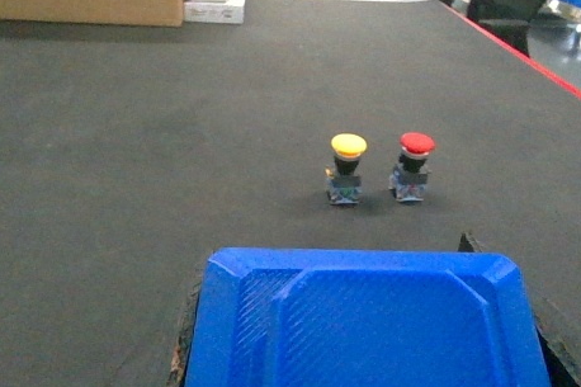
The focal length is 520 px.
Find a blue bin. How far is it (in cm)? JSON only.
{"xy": [365, 348], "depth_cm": 6.9}
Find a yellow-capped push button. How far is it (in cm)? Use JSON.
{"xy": [346, 166], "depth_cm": 57.6}
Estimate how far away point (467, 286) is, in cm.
7.5
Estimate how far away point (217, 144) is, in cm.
71.7
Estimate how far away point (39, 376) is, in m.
0.388
